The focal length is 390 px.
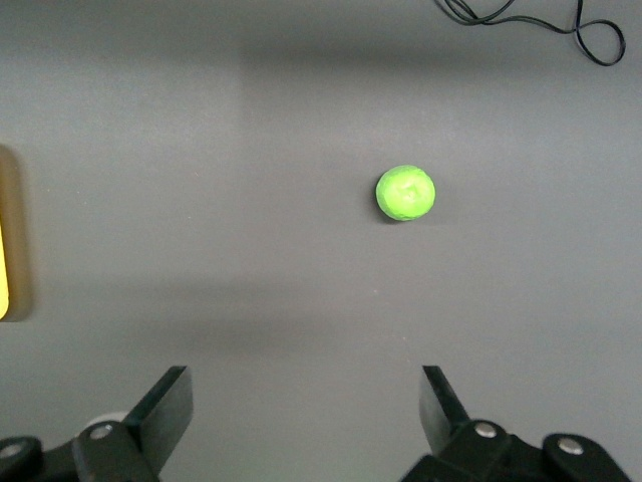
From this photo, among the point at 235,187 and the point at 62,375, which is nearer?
the point at 235,187

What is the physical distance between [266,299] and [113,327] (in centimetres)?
24.1

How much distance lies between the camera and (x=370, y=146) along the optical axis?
0.546 meters

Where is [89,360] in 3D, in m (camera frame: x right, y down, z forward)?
(-0.366, 0.185, 0.602)

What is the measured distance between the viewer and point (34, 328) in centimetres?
59.3

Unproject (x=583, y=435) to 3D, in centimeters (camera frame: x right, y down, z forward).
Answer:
(41.7, 30.9, 61.7)

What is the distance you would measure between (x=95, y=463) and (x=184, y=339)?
535 mm

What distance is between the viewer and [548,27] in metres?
0.518

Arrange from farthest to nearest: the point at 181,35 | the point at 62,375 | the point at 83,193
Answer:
the point at 62,375, the point at 83,193, the point at 181,35

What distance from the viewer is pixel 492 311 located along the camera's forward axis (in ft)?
1.917

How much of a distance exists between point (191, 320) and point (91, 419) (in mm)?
239

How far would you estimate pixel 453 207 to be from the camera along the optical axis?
559 millimetres

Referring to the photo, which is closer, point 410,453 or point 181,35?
point 181,35

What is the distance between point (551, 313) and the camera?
0.584 meters

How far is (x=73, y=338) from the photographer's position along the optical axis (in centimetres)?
59.6

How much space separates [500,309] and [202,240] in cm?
45.7

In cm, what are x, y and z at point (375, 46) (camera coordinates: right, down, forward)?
(7.1, -26.6, 52.4)

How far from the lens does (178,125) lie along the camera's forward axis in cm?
54.2

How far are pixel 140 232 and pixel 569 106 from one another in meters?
0.635

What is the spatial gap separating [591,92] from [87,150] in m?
0.711

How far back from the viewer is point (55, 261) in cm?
57.6

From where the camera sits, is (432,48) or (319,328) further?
(319,328)

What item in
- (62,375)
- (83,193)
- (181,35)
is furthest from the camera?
(62,375)
